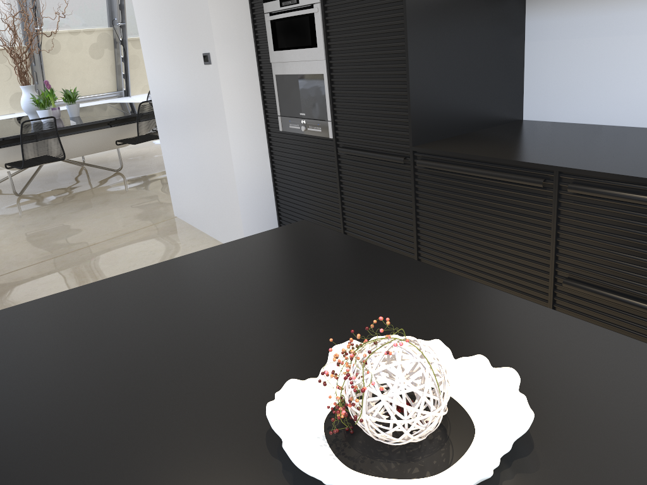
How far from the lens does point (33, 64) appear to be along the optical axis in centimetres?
901

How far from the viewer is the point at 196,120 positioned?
4.01m

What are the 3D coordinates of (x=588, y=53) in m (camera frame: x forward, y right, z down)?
(2.65, 1.25, -0.89)

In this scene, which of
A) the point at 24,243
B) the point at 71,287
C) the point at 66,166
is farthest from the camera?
the point at 66,166

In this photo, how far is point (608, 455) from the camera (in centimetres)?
69

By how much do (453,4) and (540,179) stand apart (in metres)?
1.00

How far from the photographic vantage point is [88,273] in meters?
3.90

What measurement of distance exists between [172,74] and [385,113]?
2.12m

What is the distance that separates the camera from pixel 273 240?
156cm

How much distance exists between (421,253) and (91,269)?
8.03ft

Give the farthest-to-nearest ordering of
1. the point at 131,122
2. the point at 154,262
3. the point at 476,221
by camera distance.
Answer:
the point at 131,122 → the point at 154,262 → the point at 476,221

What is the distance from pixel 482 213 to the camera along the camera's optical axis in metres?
2.39

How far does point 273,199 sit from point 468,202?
1.77m

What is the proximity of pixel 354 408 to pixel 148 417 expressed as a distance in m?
0.33

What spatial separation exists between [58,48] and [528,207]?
9.23 meters

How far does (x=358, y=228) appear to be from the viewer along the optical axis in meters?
3.19

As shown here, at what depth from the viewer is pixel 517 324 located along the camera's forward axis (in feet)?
3.28

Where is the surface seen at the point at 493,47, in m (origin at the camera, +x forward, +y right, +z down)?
(2.78, 0.84, -0.97)

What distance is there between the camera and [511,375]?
0.78 metres

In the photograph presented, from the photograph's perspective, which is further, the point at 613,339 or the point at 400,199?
the point at 400,199

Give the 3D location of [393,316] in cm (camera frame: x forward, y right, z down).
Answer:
(108, 13, 14)

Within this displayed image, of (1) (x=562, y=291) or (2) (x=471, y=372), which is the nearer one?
(2) (x=471, y=372)
